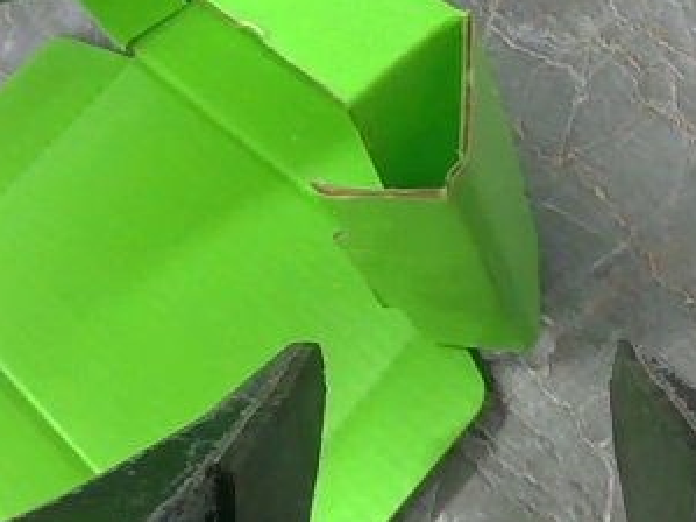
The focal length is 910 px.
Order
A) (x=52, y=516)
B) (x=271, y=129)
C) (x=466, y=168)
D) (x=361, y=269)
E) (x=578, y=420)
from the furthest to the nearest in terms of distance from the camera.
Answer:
(x=271, y=129)
(x=578, y=420)
(x=361, y=269)
(x=466, y=168)
(x=52, y=516)

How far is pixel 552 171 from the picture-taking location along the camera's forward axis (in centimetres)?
20.8

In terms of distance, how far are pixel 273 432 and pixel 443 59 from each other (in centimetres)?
6.0

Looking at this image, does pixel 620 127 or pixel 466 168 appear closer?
pixel 466 168

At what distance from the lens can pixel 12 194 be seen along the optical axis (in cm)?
25.8

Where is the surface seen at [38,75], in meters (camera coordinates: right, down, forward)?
(-0.085, -0.052, 0.266)

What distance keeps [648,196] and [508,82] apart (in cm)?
4.5

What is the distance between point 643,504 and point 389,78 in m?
0.070

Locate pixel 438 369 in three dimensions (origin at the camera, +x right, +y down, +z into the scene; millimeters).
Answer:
(21, 24, 202)

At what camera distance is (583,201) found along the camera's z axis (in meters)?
0.204

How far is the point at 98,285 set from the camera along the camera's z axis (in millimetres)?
241

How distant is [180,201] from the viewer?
0.785ft

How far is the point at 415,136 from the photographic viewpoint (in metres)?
0.144

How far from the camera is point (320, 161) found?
8.97 inches

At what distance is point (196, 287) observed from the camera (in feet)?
0.759

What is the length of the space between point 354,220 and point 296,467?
1.65 inches

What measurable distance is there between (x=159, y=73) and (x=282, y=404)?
6.00 inches

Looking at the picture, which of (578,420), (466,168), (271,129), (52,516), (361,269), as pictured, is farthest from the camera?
(271,129)

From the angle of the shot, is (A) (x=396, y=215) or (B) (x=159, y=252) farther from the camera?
(B) (x=159, y=252)

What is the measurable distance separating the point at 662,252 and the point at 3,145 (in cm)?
17.9

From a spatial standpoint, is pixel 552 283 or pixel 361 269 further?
pixel 552 283

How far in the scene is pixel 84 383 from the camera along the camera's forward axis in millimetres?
235

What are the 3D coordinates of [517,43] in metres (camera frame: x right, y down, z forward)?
(0.042, -0.053, 0.220)
